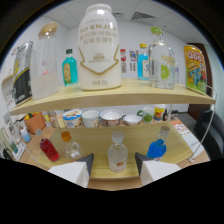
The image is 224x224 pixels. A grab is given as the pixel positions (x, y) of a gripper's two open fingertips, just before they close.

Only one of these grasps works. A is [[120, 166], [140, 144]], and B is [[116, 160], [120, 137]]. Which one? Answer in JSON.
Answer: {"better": "B", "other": "misses"}

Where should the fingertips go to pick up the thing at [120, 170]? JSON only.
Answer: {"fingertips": [[104, 143], [129, 153]]}

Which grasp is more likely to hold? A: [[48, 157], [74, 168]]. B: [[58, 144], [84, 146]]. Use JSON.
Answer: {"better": "B", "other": "misses"}

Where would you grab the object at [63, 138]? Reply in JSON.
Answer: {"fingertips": [[61, 149], [78, 141]]}

